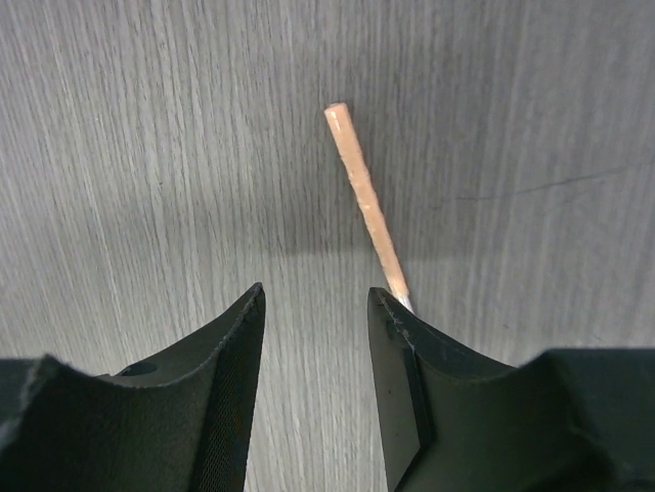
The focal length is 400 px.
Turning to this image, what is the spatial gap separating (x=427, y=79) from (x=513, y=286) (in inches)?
3.58

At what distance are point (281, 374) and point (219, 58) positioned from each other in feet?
0.440

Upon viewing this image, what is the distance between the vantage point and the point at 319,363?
7.22 inches

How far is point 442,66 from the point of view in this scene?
0.139 meters

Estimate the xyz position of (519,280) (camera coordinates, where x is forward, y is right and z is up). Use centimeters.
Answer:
(16.7, 8.0, -1.3)

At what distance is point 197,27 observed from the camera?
0.136 metres

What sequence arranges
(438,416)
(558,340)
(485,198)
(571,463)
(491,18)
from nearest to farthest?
1. (571,463)
2. (438,416)
3. (491,18)
4. (485,198)
5. (558,340)

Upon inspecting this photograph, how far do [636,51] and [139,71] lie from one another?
172 mm

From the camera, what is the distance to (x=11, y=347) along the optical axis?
185mm

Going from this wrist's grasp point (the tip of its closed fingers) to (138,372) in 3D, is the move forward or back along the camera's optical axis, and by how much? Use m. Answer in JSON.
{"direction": "back", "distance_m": 0.075}

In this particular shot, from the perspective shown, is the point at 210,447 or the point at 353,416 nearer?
the point at 210,447

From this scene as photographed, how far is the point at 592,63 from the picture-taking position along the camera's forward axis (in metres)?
0.138

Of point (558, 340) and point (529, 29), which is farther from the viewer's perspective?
point (558, 340)

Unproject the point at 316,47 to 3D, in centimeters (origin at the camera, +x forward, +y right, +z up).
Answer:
(13.8, -0.4, 6.9)

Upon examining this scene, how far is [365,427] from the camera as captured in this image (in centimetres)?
19.6

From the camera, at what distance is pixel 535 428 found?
0.043m

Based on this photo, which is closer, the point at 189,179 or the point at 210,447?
the point at 210,447

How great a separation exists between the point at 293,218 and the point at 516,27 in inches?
4.06

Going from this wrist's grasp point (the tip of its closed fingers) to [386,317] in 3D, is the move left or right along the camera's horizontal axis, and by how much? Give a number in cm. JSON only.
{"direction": "right", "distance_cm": 2.0}

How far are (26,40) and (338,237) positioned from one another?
13.1 centimetres

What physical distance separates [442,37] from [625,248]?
0.366 ft

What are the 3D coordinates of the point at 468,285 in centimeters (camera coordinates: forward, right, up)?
(16.8, 5.9, -1.6)

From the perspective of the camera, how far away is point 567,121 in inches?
5.69

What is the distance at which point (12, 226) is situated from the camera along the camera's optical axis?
164mm

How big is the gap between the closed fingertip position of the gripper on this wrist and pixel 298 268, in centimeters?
2.3

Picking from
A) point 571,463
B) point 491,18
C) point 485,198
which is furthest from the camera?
point 485,198

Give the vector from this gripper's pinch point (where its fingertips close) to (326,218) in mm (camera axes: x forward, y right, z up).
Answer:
(10, 3, 30)
